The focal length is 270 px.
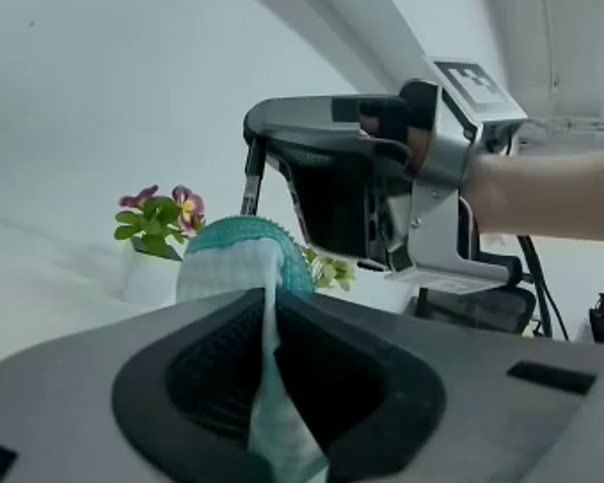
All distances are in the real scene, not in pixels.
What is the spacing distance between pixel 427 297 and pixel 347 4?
1.268m

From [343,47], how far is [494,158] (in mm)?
648

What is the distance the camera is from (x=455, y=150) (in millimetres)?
133

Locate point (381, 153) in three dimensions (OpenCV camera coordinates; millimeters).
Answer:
(50, -52, 157)

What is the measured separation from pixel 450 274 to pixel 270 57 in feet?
1.758

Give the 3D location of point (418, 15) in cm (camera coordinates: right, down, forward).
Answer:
(35.5, -60.2, 55.2)

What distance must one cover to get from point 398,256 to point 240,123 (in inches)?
16.98

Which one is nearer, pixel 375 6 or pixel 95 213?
pixel 95 213

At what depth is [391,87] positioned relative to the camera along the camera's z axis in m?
0.809

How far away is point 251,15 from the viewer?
0.401m

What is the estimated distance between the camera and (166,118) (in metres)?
0.376

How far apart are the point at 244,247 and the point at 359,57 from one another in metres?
0.785

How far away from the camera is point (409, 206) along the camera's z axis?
0.151 metres

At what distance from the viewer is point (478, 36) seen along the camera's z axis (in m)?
1.097

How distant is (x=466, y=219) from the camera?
152 millimetres

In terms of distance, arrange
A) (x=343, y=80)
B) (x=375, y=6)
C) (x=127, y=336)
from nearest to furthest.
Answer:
1. (x=127, y=336)
2. (x=375, y=6)
3. (x=343, y=80)

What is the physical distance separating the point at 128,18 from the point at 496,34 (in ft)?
8.799

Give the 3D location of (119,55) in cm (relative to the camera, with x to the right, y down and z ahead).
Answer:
(-28.2, -27.0, 28.7)

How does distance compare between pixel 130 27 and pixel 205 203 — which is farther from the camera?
pixel 205 203

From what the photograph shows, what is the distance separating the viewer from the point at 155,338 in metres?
0.075

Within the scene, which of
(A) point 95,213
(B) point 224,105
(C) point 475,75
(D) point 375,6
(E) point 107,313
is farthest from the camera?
(D) point 375,6

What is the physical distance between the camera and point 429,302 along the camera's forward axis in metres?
1.288

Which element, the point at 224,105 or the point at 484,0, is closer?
the point at 224,105
